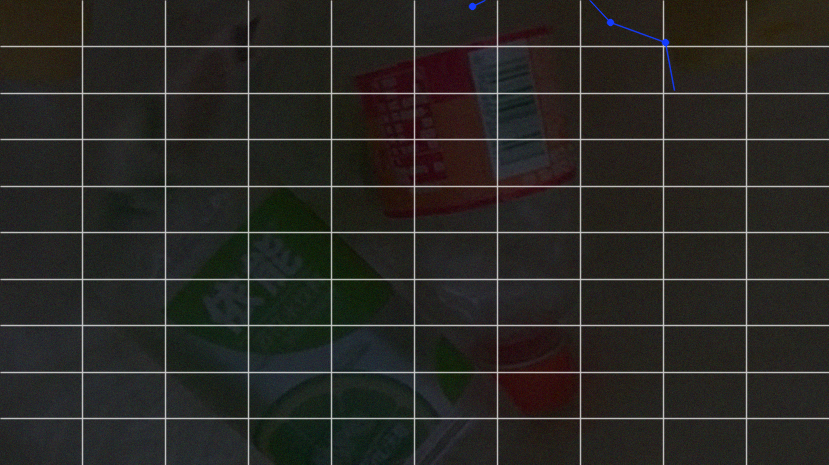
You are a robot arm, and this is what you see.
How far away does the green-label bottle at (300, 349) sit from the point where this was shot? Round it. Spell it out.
Twenty centimetres
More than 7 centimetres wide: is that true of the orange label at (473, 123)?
No
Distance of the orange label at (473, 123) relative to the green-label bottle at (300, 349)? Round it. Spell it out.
Seven centimetres
